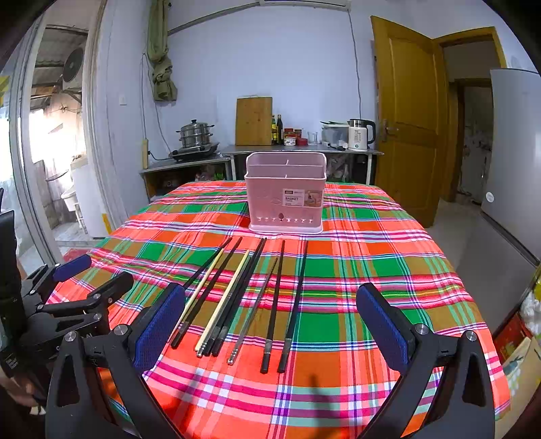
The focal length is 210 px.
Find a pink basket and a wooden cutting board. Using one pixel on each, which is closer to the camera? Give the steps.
Pink basket: at (284, 183), depth ≈ 35.6 cm
Wooden cutting board: at (254, 111), depth ≈ 158.5 cm
Comparison: 35.6 < 158.5
Closer: pink basket
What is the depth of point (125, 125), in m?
1.104
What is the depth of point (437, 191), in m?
1.536
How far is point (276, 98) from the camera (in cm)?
156.2
